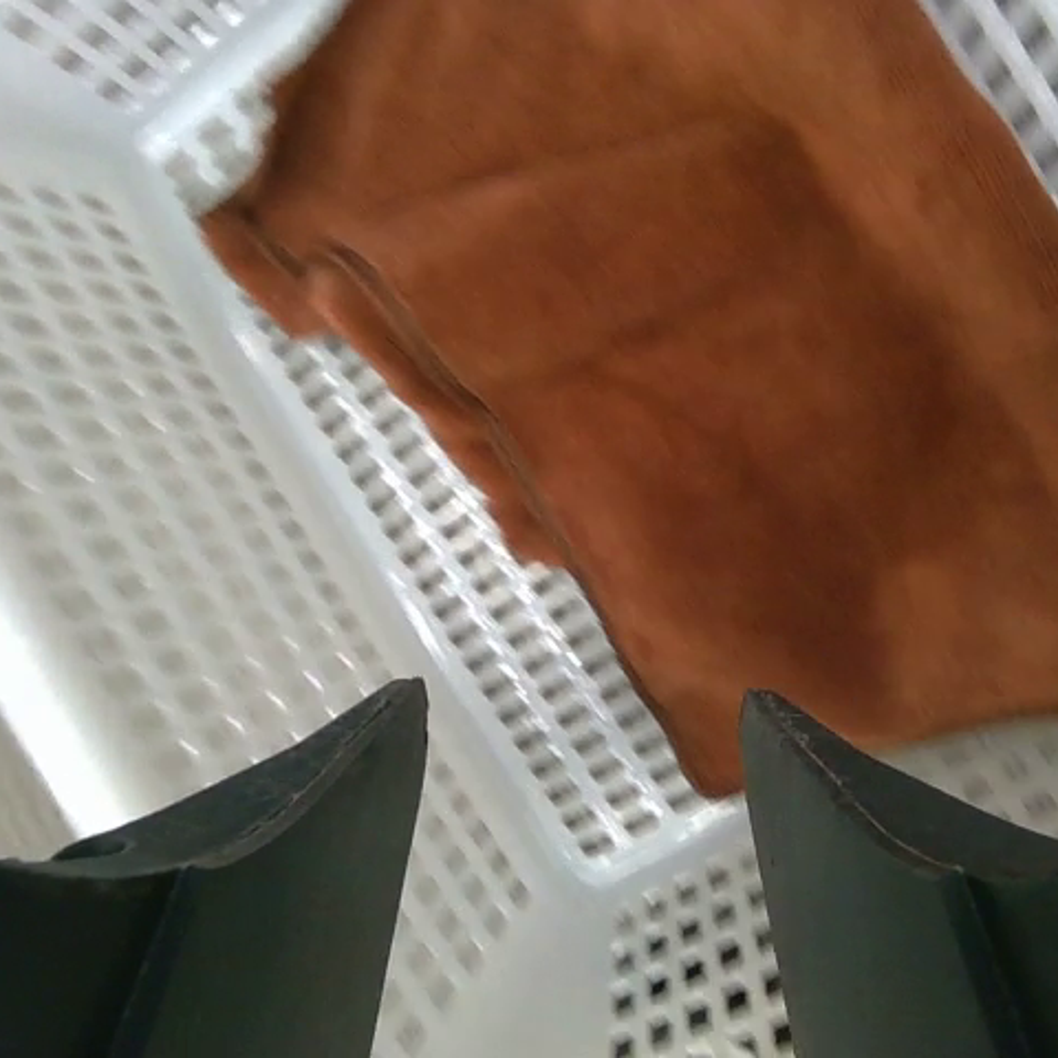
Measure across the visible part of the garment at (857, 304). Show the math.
True size ≈ 14.8 cm
Opposite edges: (567, 568), (1021, 156)
Size in pixels = √((1021 - 567)² + (568 - 156)²) = 613 px
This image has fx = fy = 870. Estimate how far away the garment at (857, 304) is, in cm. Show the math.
Distance = focal length × true size / size in pixels = 870 × 14.8 / 613 = 21.0 cm
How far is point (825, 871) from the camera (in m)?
0.091
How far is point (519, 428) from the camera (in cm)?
23.5
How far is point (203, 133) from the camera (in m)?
0.265
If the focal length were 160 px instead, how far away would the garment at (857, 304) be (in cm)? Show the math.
Distance = focal length × true size / size in pixels = 160 × 14.8 / 613 = 3.9 cm
